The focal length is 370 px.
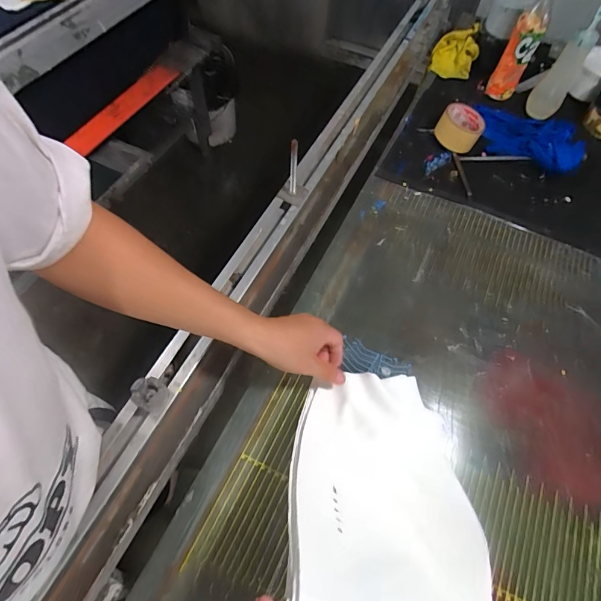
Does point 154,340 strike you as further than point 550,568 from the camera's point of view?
Yes

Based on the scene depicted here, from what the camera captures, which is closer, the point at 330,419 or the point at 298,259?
the point at 330,419

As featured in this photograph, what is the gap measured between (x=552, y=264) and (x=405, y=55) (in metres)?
0.63

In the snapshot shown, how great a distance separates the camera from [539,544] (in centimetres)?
44.9

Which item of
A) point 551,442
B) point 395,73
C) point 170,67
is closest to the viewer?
point 551,442

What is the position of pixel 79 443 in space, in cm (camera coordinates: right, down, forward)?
(-22.9, 15.0, 39.9)

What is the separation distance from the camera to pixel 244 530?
17.99 inches

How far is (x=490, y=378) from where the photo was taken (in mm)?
549

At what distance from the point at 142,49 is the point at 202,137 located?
19.90 inches

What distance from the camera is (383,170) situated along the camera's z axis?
2.464 feet

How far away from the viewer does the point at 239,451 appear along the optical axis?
0.50 metres

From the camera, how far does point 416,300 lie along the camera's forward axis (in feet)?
2.00

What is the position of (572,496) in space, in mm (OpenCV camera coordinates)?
(365, 263, 474)

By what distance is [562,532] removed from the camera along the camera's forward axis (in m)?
0.46

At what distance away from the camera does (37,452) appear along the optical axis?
0.30 m

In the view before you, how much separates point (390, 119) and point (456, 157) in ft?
0.59

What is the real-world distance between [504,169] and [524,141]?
3.24 inches

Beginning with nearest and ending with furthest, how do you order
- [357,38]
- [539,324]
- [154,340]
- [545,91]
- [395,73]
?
[539,324] < [545,91] < [395,73] < [154,340] < [357,38]

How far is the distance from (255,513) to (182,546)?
0.297ft

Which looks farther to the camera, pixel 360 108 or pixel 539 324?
pixel 360 108

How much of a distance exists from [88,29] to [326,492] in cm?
114.7

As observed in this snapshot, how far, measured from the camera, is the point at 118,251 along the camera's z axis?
1.263 ft

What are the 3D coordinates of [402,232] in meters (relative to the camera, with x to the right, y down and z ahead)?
(0.186, -0.121, 0.667)
